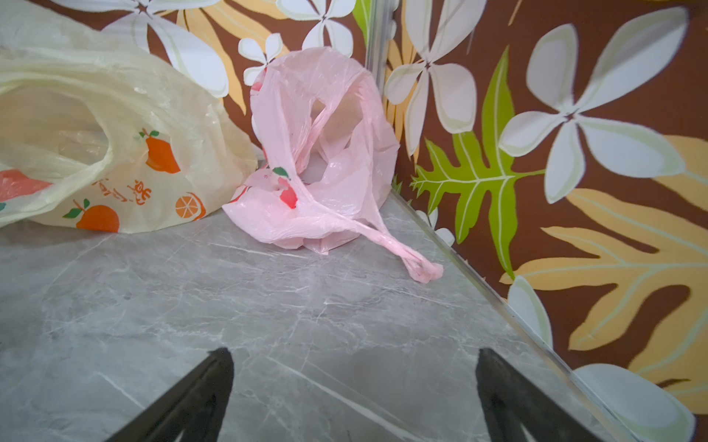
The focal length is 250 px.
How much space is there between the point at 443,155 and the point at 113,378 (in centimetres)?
43.9

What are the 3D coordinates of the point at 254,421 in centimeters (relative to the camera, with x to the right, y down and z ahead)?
(-6.9, 13.4, 17.6)

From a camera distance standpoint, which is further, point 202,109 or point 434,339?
point 202,109

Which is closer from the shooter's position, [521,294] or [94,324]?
[94,324]

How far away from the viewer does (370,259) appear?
309 millimetres

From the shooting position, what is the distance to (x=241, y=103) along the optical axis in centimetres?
47.1

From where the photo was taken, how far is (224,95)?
17.86 inches

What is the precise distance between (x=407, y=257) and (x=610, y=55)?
0.731ft

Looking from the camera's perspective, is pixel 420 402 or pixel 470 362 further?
pixel 470 362

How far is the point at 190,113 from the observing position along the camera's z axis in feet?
0.81

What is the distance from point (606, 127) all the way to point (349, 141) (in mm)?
354

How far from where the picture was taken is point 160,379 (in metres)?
0.19

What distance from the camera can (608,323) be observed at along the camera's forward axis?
229 mm

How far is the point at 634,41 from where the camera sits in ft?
0.60

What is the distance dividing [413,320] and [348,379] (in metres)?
0.08

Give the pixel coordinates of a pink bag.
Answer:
(325, 153)

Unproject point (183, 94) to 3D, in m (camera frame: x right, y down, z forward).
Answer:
(-0.163, -0.114, 0.240)

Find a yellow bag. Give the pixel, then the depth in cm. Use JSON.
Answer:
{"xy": [114, 146], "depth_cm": 21.5}

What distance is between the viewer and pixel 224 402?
0.294 ft
